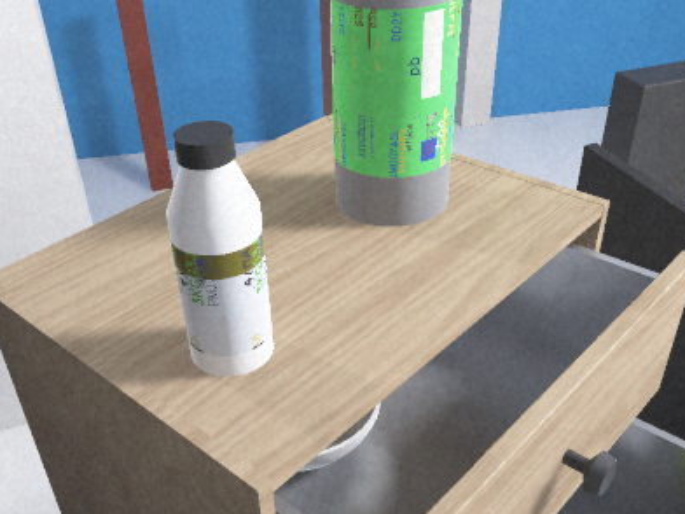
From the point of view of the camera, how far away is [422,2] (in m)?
0.49

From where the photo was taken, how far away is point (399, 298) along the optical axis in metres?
0.50

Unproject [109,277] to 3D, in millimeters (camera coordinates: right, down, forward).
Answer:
(-162, 14, 525)

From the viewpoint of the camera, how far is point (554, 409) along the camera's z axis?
425mm

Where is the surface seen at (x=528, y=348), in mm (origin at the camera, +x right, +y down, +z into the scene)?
(160, 80, 664)

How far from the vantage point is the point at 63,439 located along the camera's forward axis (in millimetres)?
546

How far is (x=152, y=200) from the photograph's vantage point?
61.8 centimetres

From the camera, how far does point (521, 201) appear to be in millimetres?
601

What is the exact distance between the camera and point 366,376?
1.419ft

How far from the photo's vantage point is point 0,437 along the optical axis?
2.20 metres

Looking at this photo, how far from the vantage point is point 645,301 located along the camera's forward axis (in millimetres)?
508
